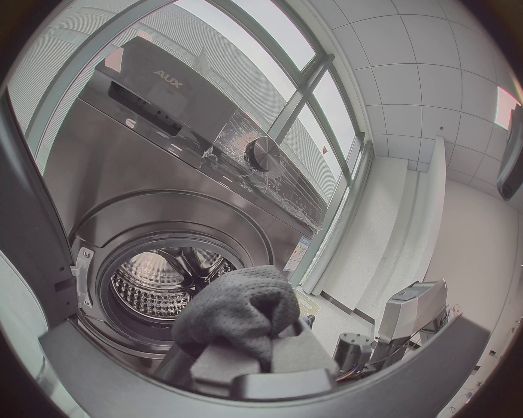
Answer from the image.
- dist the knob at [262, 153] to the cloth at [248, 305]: 8.2 inches.
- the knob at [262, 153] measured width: 2.4 inches.
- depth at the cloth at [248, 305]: 3.1 inches.
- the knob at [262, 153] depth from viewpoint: 8.7 inches.
